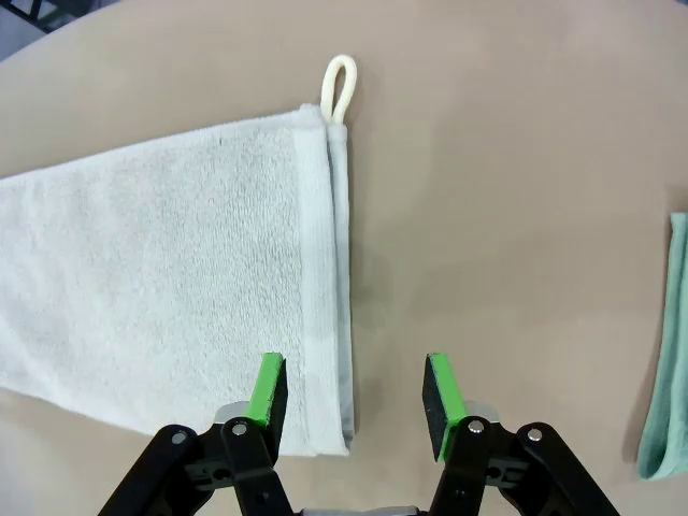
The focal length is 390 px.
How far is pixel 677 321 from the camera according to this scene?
0.526ft

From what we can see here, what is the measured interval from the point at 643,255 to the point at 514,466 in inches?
5.96

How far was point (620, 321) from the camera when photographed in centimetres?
17.3

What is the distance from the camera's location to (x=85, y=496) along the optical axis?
0.265 meters

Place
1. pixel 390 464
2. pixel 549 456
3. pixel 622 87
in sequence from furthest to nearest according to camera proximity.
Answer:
pixel 390 464
pixel 622 87
pixel 549 456

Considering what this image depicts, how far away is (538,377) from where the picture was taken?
0.185m

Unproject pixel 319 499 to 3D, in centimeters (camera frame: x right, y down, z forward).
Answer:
(-1.6, 14.8, 21.7)

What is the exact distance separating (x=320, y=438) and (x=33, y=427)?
11.66 inches

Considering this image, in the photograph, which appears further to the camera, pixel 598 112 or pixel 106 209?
pixel 106 209

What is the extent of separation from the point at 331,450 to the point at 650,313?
199mm

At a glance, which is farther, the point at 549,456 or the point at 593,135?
the point at 593,135

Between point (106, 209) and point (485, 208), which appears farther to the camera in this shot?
point (106, 209)

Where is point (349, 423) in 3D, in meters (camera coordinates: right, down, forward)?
(0.002, 0.087, 0.204)

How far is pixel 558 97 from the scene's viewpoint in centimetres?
16.3

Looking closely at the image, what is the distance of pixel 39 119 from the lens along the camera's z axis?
0.212m

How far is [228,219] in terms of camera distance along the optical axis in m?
0.197

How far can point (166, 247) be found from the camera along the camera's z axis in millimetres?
206

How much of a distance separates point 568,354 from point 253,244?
0.176 m

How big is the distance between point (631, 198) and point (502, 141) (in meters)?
0.078

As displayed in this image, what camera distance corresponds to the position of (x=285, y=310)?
199mm

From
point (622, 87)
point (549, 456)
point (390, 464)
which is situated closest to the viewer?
point (549, 456)

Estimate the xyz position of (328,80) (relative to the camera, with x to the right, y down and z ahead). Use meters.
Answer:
(-0.009, -0.092, 0.178)

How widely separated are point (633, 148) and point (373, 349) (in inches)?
6.96
